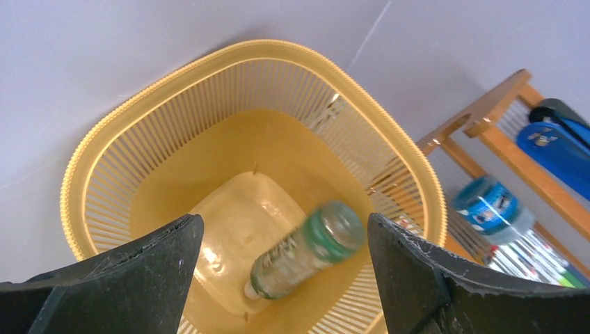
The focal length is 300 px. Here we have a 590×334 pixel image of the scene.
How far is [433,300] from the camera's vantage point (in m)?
0.08

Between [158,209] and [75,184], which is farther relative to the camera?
[158,209]

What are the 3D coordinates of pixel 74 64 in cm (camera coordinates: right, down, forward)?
(-11.7, -5.5, 15.4)

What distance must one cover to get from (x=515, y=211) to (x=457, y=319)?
14.87 inches

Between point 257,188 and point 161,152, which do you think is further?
point 257,188

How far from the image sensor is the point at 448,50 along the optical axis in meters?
0.43

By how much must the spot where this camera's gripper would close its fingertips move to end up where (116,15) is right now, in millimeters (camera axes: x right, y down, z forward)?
(-86, -103, 4)

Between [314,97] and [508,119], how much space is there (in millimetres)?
205

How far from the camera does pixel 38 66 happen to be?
0.14 metres

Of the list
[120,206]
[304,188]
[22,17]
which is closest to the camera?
[22,17]

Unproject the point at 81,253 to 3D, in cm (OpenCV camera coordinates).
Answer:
(-13.4, 5.1, 18.1)

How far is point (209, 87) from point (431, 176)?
209 mm

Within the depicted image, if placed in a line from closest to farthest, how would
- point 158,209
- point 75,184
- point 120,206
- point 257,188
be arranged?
point 75,184, point 120,206, point 158,209, point 257,188

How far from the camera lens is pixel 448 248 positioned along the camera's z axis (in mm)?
393

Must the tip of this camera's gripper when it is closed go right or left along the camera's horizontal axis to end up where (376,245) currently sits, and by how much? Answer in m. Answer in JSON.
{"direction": "right", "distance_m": 0.041}

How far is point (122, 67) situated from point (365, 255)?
0.27 meters

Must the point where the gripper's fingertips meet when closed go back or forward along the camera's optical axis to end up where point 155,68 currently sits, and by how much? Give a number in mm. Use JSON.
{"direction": "forward", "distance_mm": 56}

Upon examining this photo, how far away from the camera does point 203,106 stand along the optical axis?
0.927ft

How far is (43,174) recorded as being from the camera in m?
0.20

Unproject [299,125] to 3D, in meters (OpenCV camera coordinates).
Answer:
(0.000, -0.053, 0.358)

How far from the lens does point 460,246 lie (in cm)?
40.0

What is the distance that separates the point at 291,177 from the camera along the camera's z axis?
1.511 feet

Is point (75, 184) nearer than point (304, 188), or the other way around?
point (75, 184)

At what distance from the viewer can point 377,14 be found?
1.515ft

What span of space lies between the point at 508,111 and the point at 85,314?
37.6 centimetres

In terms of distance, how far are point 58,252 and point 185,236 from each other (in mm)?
260

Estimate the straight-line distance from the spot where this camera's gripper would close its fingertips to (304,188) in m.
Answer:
0.31
